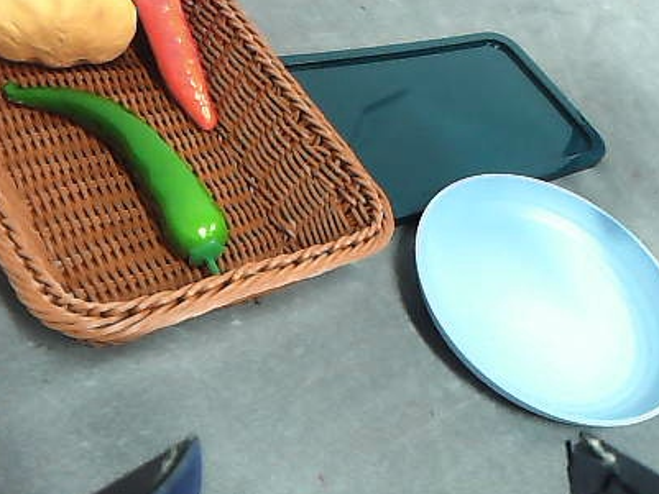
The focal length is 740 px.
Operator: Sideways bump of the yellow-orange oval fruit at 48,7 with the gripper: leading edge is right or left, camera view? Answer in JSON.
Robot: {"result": "left"}
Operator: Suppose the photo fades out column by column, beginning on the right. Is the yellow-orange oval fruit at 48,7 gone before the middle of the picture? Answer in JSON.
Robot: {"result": "no"}
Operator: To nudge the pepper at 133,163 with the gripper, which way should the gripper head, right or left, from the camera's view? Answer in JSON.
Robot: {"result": "left"}
